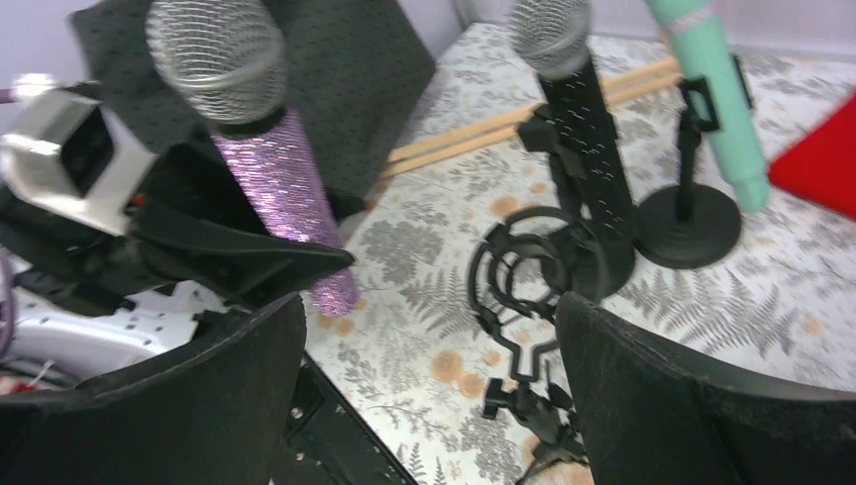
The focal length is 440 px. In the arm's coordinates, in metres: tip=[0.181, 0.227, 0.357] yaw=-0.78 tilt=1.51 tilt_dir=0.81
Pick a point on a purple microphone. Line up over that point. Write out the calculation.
Purple microphone: pixel (215, 37)
Spot straight below the gripper: (588, 469)
Error right in the picture ~ -0.058 m
Error up in the picture ~ 0.093 m
Picture right, in the arm's axes = (cos(yaw), sin(yaw)) = (cos(-0.78), sin(-0.78)) = (0.711, -0.703)
Picture up, in the arm's axes = (-sin(yaw), cos(yaw)) = (0.703, 0.711)
Move = error right * picture right + error up * picture up = -0.058 * (0.711, -0.703) + 0.093 * (0.703, 0.711) = (0.024, 0.107) m
Target = tip + move = (0.181, 0.227) + (0.024, 0.107) = (0.205, 0.334) m
Distance to move = sqrt(0.024**2 + 0.107**2) = 0.110 m
Lined up already (within 0.02 m)? 0.110 >= 0.02, so no
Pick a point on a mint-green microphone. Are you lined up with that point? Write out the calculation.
Mint-green microphone: pixel (700, 63)
Spot straight below the gripper: (588, 469)
Error right in the picture ~ 0.165 m
Error up in the picture ~ 0.230 m
Picture right, in the arm's axes = (cos(yaw), sin(yaw)) = (cos(-0.78), sin(-0.78)) = (0.711, -0.703)
Picture up, in the arm's axes = (-sin(yaw), cos(yaw)) = (0.703, 0.711)
Move = error right * picture right + error up * picture up = 0.165 * (0.711, -0.703) + 0.230 * (0.703, 0.711) = (0.279, 0.048) m
Target = tip + move = (0.181, 0.227) + (0.279, 0.048) = (0.460, 0.275) m
Distance to move = sqrt(0.279**2 + 0.048**2) = 0.283 m
Lined up (within 0.02 m)? 0.283 >= 0.02, so no
